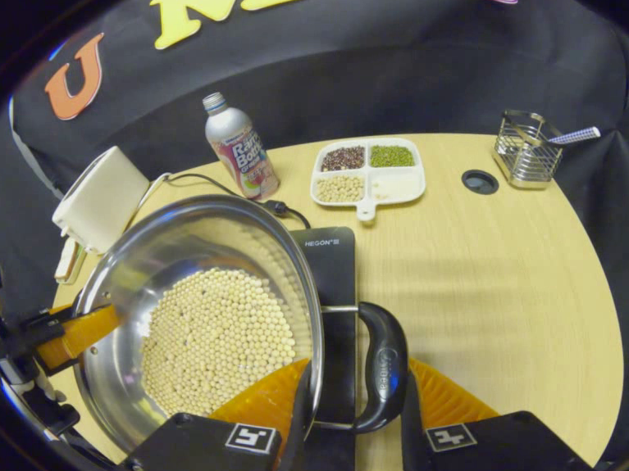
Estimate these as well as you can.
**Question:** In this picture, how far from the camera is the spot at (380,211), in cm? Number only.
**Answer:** 31.6

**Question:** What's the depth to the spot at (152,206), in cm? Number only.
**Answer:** 51.2

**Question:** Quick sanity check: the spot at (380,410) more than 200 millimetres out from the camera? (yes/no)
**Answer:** No

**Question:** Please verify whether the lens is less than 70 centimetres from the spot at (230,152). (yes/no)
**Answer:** Yes

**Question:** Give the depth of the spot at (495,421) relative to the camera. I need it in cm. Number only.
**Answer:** 4.9

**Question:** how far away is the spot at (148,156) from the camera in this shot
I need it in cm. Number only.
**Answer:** 60.4

